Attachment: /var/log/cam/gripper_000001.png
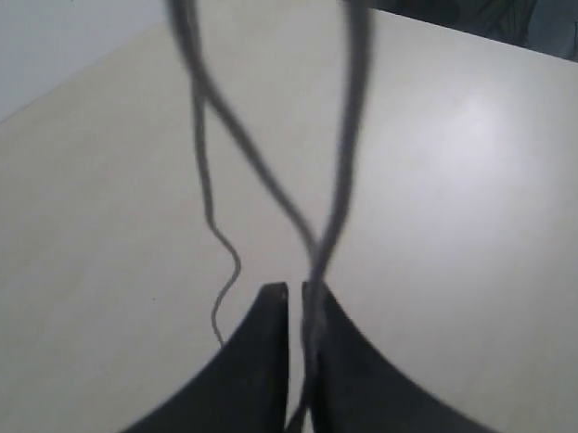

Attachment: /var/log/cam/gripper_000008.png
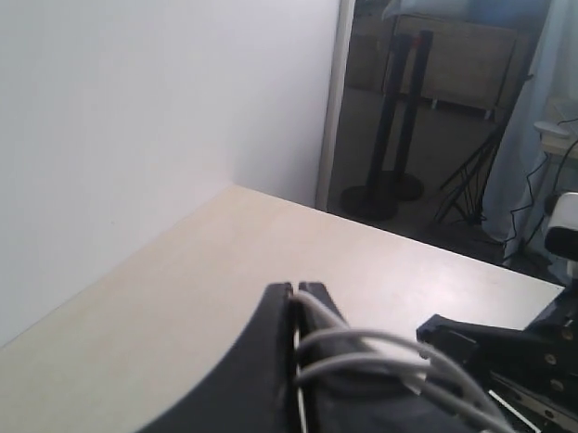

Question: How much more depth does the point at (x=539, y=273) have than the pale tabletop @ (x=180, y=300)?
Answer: 114 cm.

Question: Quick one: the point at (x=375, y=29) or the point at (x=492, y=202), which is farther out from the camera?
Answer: The point at (x=375, y=29).

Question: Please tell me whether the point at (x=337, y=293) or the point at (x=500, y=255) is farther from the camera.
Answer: The point at (x=500, y=255).

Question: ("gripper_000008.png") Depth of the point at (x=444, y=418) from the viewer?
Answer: 6 cm.

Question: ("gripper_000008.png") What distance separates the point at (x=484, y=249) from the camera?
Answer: 218 cm.

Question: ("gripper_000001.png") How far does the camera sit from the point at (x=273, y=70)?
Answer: 56 cm.

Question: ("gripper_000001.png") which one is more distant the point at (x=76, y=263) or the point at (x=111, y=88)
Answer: The point at (x=111, y=88).

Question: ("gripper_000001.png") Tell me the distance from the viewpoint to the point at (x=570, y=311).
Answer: 36 cm.

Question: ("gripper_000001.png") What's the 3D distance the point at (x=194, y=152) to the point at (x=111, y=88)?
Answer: 15 cm.

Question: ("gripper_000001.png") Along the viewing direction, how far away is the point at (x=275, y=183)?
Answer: 44 cm.

